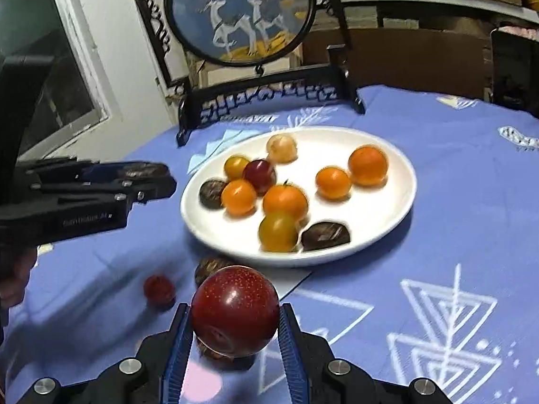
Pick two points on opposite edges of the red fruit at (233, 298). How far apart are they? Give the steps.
Actual size ≈ 3.8 cm
Edges: (230, 266), (239, 358)
Apparent size = √((239 - 230)² + (358 - 266)²) = 92 px
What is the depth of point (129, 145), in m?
1.410
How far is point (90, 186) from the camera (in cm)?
16.4
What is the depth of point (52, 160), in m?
0.202
